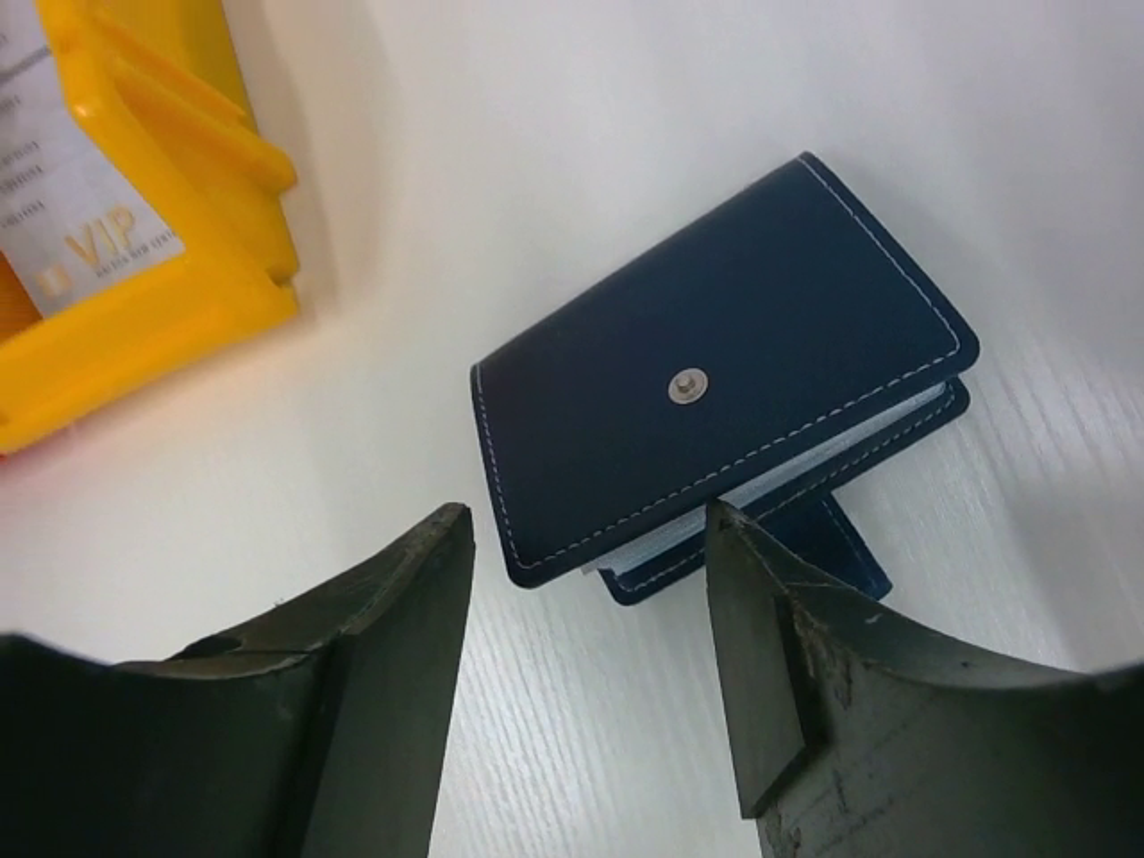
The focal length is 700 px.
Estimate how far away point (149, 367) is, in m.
0.21
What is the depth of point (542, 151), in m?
0.20
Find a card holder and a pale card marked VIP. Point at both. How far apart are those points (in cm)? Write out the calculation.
Card holder: pixel (724, 367), depth ≈ 15.0 cm
Pale card marked VIP: pixel (90, 251), depth ≈ 22.4 cm
Gap in the image plane ≈ 19.5 cm
Depth gap = 22.4 − 15.0 = 7.4 cm
Distance = √(gap in the image plane² + depth gap²) = √(19.5² + 7.4²) = 20.9 cm
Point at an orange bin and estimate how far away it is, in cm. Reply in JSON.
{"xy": [126, 322], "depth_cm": 19.6}
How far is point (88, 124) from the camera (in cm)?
15.7
